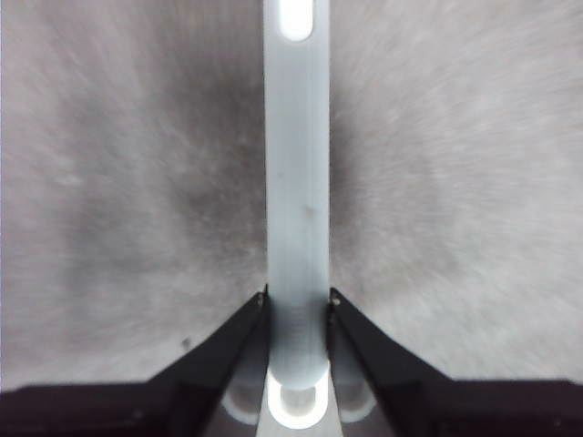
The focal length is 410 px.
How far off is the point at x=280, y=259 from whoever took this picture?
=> 0.115 m
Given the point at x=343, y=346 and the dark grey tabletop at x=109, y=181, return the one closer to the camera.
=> The point at x=343, y=346
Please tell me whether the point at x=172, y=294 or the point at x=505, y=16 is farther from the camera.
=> The point at x=505, y=16
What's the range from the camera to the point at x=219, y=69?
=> 0.221 m
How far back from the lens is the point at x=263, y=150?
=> 0.215 m
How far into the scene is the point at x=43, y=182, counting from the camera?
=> 0.200 m
